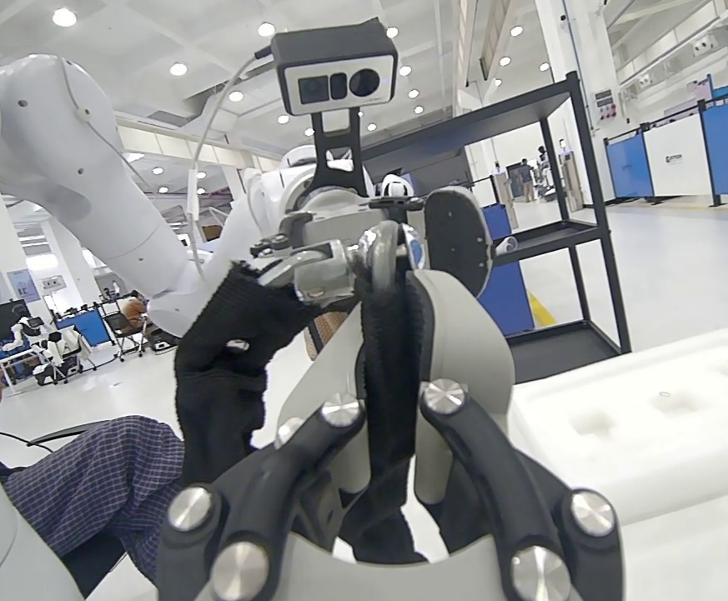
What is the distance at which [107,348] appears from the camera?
214.04 inches

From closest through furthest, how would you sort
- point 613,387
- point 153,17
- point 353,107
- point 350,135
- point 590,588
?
point 590,588 → point 353,107 → point 350,135 → point 613,387 → point 153,17

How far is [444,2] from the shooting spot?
232.99 inches

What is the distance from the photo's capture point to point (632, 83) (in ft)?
17.875

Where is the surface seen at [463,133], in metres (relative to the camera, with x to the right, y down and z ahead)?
(0.243, -0.423, 1.002)

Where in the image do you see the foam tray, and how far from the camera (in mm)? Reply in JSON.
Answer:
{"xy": [702, 411], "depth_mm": 357}

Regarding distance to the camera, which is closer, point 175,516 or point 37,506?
point 175,516

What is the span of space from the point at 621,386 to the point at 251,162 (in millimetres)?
6941

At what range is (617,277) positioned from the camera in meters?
0.851

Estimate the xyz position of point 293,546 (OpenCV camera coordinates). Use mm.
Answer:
(-12, 39, 64)

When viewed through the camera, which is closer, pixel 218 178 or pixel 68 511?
pixel 68 511

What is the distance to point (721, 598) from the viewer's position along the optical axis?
0.753ft

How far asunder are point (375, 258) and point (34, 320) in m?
6.641

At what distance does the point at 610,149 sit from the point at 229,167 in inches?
223.45

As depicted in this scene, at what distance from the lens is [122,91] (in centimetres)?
600.8

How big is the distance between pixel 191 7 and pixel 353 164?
6.126m

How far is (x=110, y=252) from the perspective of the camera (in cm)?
45.0

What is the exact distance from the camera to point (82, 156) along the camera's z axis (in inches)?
15.76
